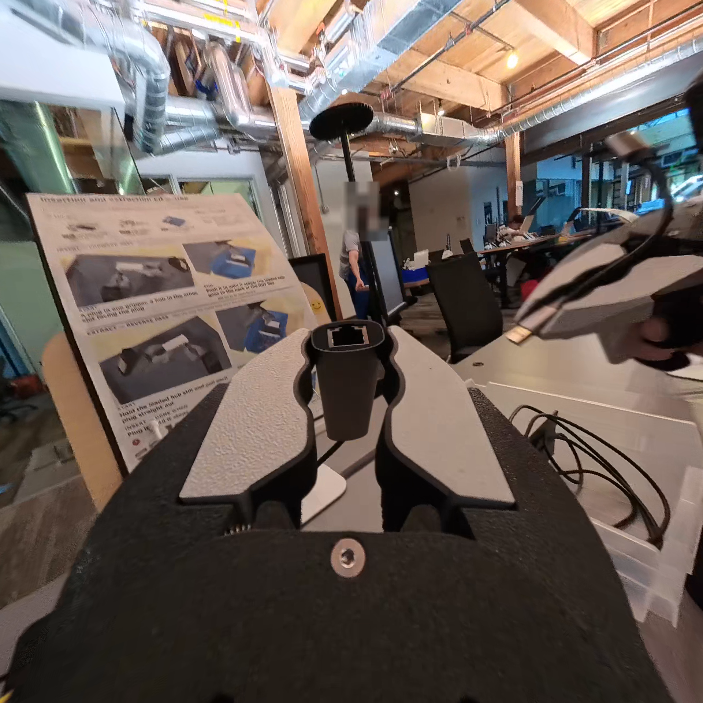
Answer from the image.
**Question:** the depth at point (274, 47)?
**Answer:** Around 241 cm.

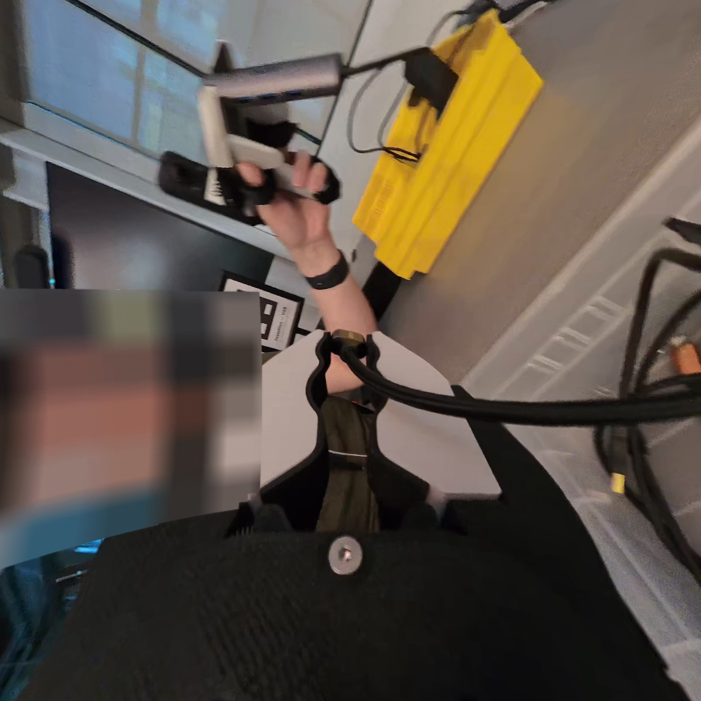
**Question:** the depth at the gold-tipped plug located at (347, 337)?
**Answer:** Around 13 cm.

